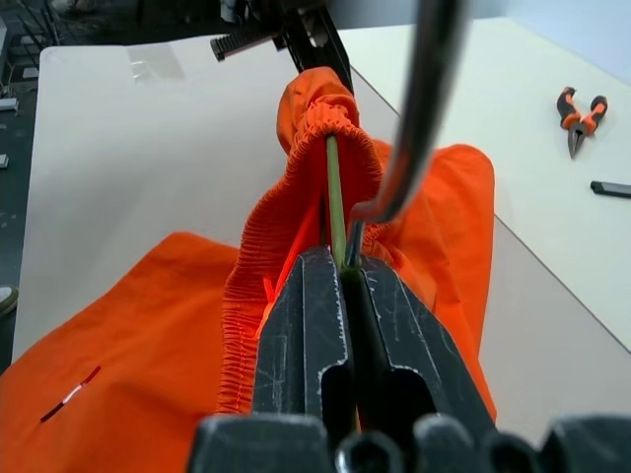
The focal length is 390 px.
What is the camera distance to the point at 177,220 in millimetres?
328

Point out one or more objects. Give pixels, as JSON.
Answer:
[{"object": "wire hanger", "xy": [335, 197]}]

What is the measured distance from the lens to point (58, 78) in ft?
1.547

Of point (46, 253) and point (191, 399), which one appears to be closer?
point (191, 399)

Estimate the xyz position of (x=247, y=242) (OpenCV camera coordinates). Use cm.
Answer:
(-2.3, 0.4, 14.1)

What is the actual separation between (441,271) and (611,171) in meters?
0.286

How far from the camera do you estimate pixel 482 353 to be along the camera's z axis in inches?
10.42

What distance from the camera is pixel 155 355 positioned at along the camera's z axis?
0.232 meters

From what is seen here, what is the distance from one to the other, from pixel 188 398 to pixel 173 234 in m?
0.122

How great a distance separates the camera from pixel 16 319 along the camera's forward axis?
0.253 meters

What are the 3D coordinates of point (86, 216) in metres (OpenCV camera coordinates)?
(-0.190, -0.013, 0.326)

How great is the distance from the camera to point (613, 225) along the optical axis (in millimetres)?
366

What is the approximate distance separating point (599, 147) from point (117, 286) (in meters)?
0.525

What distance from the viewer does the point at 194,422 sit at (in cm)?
21.0

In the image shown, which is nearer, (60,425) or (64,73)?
(60,425)

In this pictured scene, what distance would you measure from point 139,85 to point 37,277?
0.297m

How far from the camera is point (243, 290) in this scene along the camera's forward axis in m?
0.147

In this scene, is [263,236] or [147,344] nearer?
[263,236]
